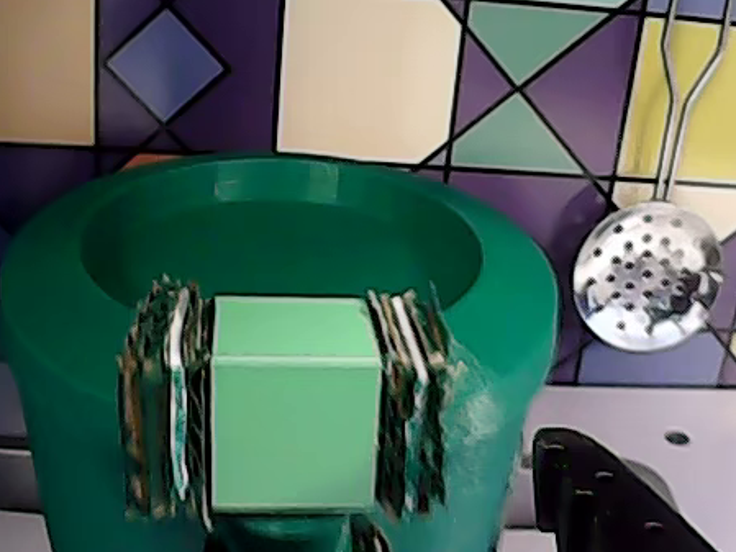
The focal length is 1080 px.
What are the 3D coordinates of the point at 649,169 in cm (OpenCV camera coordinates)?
(9.8, -3.7, 36.7)

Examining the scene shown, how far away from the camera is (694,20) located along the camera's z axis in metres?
0.344

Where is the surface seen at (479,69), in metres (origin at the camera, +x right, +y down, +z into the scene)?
(0.036, -0.066, 0.343)

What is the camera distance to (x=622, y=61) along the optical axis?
34.7 centimetres

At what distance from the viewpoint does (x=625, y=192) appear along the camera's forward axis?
0.370 m

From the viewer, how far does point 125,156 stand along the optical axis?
34.4 centimetres

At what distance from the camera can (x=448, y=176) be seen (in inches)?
14.16

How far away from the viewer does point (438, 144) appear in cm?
35.3

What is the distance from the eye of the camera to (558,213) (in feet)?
1.214

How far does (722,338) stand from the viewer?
41.5cm

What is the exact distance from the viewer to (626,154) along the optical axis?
1.191 feet
